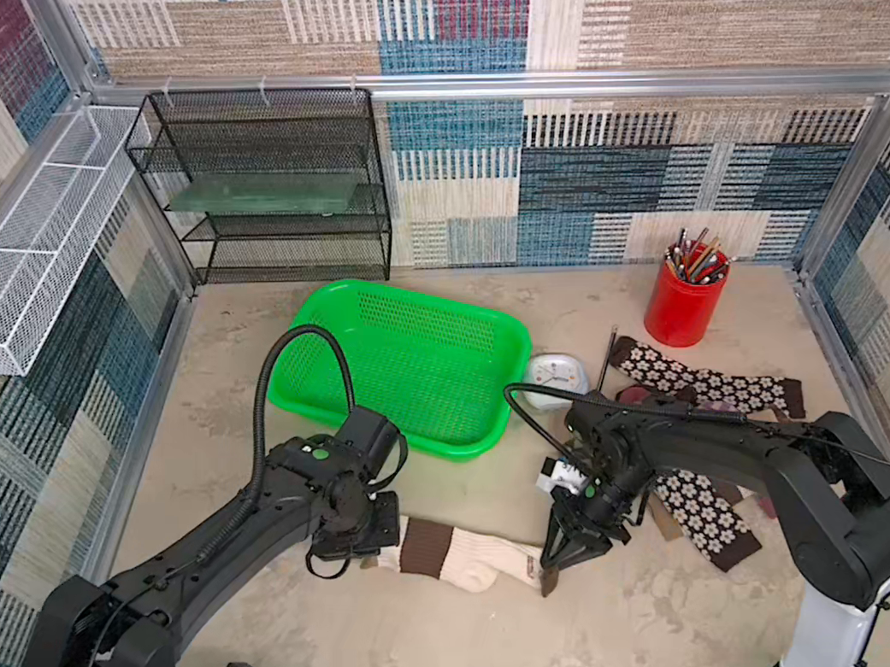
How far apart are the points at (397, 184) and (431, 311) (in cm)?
23.7
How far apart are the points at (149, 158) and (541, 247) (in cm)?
67.3
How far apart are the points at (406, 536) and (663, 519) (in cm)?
36.0
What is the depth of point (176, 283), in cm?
123.5
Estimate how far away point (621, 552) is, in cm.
88.8
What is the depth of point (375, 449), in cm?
70.1
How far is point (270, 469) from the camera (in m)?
0.589
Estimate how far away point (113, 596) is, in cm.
44.2
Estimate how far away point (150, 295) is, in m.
1.146
